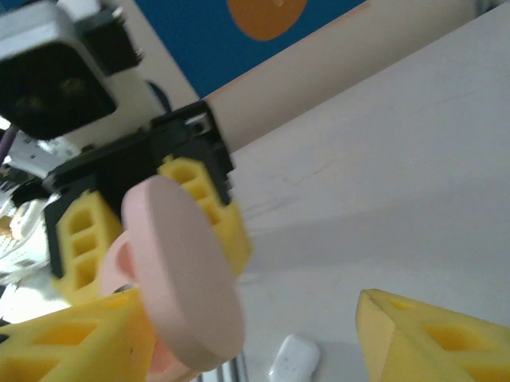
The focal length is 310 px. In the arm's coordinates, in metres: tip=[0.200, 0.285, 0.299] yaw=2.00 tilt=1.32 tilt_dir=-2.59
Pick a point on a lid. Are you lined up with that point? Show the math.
Lid: pixel (185, 274)
Where the gripper would land if it went straight down: below the image
Gap right in the image ≈ -0.009 m
Gap up in the image ≈ -0.001 m
Image right, in the arm's axes = (cos(yaw), sin(yaw)) = (cos(2.00), sin(2.00)) = (-0.416, 0.909)
Image up, in the arm's axes = (-sin(yaw), cos(yaw)) = (-0.909, -0.416)
Move = gap right × image right + gap up × image up = -0.009 × (-0.416, 0.909) + (-0.001) × (-0.909, -0.416) = (0.005, -0.008) m
New position = tip + move = (0.200, 0.285) + (0.005, -0.008) = (0.205, 0.277) m
Distance to move = √(0.005² + (-0.008)²) = 0.009 m
Lined up (within 0.02 m)? 0.009 < 0.02, so yes
